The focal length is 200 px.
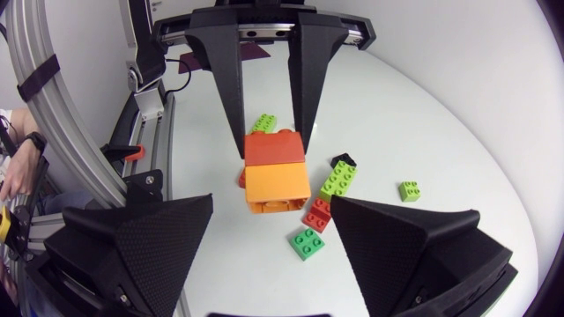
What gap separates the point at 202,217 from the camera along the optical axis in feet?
0.335

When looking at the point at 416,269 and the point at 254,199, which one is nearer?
the point at 416,269

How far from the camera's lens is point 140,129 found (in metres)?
0.342

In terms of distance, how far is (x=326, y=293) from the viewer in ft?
0.632

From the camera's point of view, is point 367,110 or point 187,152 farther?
point 367,110

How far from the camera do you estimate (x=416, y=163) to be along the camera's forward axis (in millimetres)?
343

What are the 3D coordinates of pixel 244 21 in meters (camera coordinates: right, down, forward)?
(-0.020, -0.084, 0.113)

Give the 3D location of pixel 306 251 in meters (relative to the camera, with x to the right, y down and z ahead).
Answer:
(0.038, 0.124, 0.216)

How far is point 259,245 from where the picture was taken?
241mm

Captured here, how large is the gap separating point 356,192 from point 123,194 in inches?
12.89

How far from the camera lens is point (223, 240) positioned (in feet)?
0.794

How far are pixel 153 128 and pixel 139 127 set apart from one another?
41 mm

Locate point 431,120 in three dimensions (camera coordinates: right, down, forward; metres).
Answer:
(0.468, -0.084, 0.461)

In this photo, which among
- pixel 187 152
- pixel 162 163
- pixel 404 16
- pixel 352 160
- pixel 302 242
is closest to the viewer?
pixel 302 242

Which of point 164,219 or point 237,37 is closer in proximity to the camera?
point 164,219

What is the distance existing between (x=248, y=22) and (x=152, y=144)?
0.292 metres

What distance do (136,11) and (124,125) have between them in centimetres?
179.8

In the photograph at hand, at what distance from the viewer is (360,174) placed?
325 millimetres

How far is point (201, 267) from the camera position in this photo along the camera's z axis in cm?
21.2

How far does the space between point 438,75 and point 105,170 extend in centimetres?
94.1

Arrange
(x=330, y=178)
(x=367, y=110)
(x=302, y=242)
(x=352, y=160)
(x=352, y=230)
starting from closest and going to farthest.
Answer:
(x=352, y=230) < (x=302, y=242) < (x=330, y=178) < (x=352, y=160) < (x=367, y=110)

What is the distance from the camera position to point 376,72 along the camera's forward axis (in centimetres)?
66.7

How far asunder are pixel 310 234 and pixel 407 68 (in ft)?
2.720
